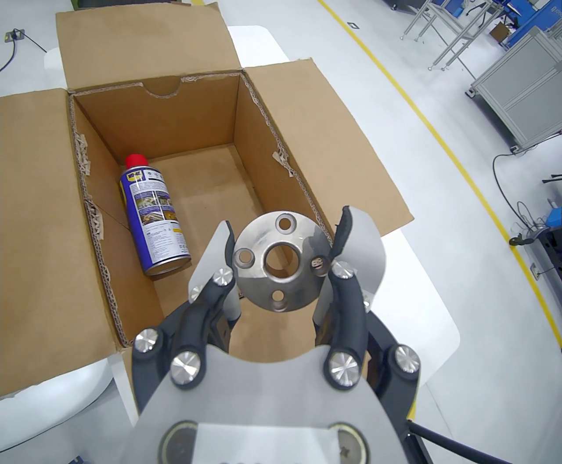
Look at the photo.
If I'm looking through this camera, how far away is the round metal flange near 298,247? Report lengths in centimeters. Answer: The round metal flange near 298,247 sits about 11.9 cm away.
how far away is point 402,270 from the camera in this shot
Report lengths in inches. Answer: Estimated at 17.5 in.
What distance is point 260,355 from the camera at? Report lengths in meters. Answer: Estimated at 0.329 m.
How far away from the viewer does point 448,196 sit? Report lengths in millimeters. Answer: It's roughly 1550 mm from the lens.
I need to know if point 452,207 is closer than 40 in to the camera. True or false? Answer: False
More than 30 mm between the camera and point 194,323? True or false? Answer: True
